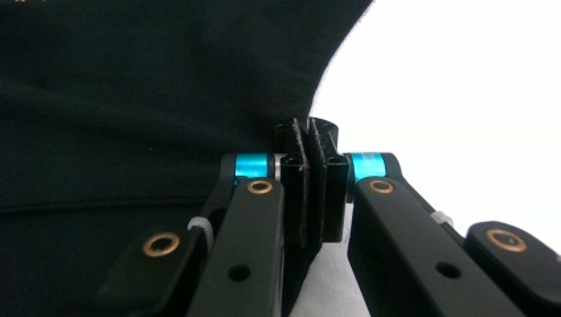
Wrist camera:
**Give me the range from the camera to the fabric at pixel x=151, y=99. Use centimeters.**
17.4 centimeters

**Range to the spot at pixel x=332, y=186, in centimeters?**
8.9 centimeters

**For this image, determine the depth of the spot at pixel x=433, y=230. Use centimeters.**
6.0 centimeters

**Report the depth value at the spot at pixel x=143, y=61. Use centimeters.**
18.2 centimeters

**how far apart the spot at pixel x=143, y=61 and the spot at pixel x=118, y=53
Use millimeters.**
18 millimeters

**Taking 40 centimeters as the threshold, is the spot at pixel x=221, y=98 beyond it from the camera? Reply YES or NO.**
NO

